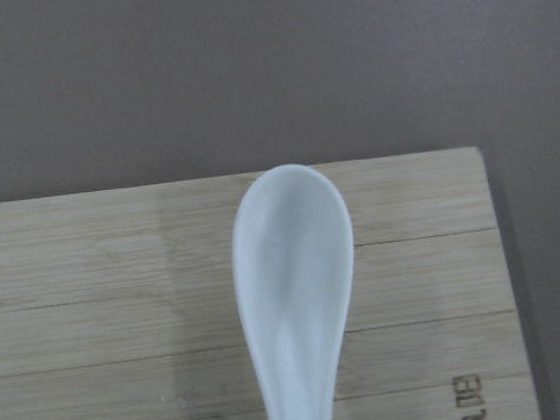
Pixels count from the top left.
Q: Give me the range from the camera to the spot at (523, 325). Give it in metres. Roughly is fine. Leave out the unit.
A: 0.21
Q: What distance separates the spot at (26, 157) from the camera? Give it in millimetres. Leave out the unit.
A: 220
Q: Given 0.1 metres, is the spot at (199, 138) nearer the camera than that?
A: No.
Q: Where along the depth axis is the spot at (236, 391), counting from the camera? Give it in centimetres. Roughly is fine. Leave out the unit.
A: 19
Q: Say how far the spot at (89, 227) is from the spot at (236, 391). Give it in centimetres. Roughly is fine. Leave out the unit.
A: 8
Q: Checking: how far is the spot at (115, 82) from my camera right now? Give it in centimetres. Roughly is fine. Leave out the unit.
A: 23
